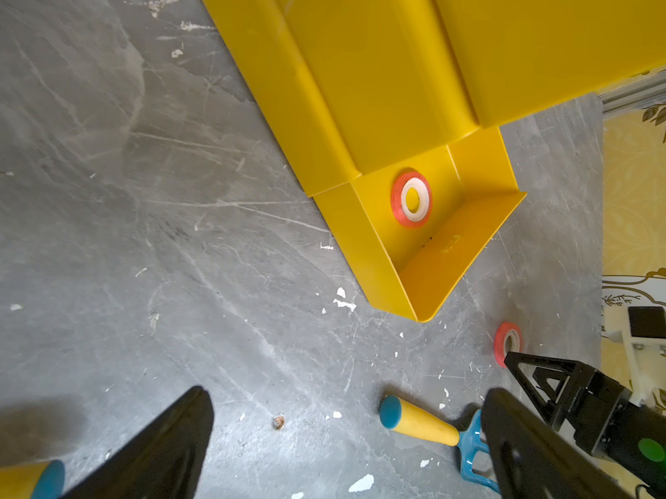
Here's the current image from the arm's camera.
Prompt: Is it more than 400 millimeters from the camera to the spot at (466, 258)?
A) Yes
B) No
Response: B) No

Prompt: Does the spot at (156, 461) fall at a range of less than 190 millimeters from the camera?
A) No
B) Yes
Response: B) Yes

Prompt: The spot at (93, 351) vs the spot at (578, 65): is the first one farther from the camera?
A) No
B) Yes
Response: B) Yes

